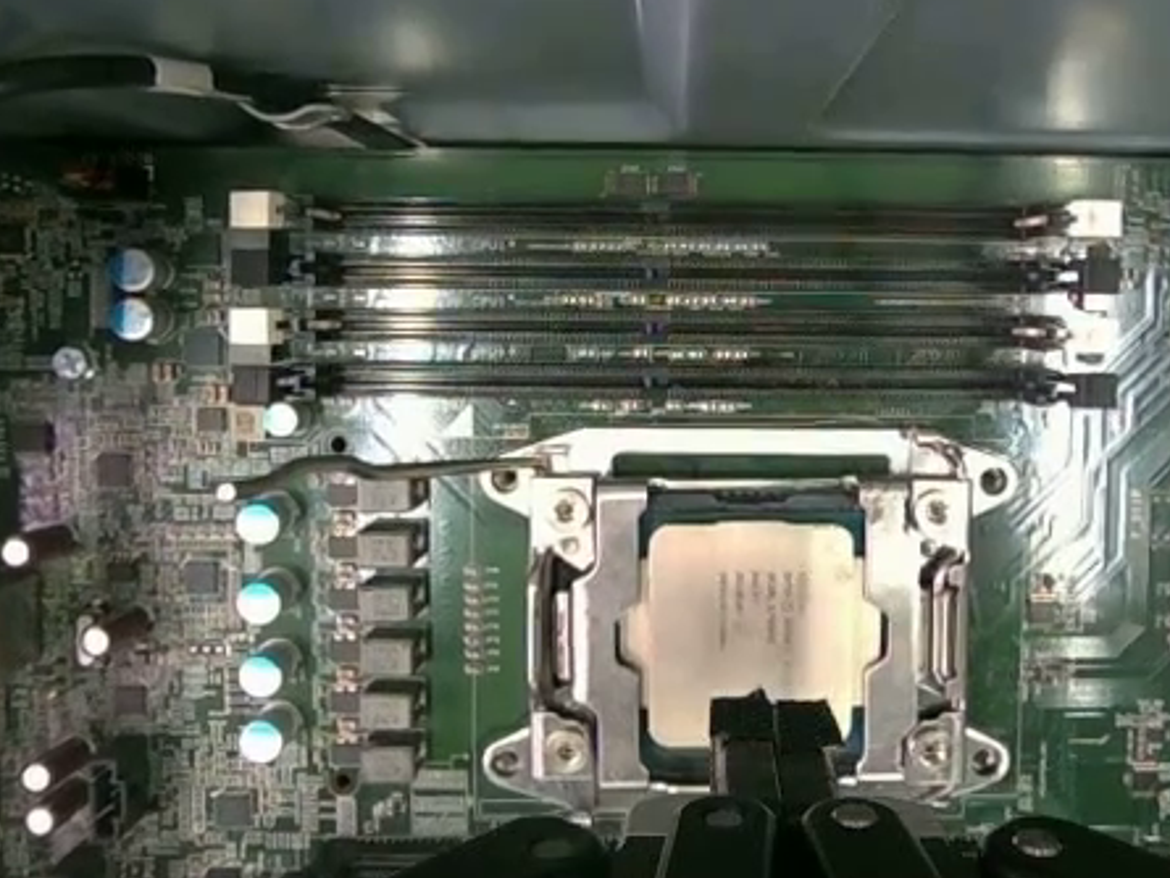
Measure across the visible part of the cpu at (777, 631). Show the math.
Actual span ~ 5.0 cm
Endpoints: (618, 639), (881, 626)
Apparent span = sqrt((881 - 618)**2 + (639 - 626)**2) = 263 px
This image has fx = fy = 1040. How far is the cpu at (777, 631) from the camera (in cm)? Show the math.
Distance from the camera = focal length * actual span / apparent span = 1040 * 5.0 / 263 = 19.8 cm
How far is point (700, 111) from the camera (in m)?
0.17
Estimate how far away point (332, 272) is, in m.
0.20
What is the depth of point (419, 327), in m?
0.20
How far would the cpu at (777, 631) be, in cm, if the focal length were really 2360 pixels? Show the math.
Distance from the camera = focal length * actual span / apparent span = 2360 * 5.0 / 263 = 44.9 cm
